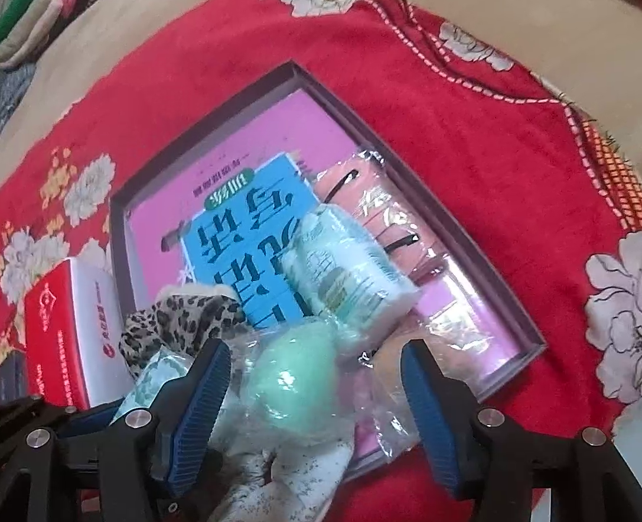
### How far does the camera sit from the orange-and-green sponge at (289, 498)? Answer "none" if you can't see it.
none

### Let me know the depth of the spot at (19, 253).
Its depth is about 44.3 centimetres.

### How far from the green sponge at (297, 385) is the spot at (623, 270)? Answer "none" if you can't see it.
Estimated: 19.4 centimetres.

### The spot at (312, 158): how much farther than the red floral blanket at (504, 178)? Answer "none" if you can't see it.
Close to 6.7 centimetres.

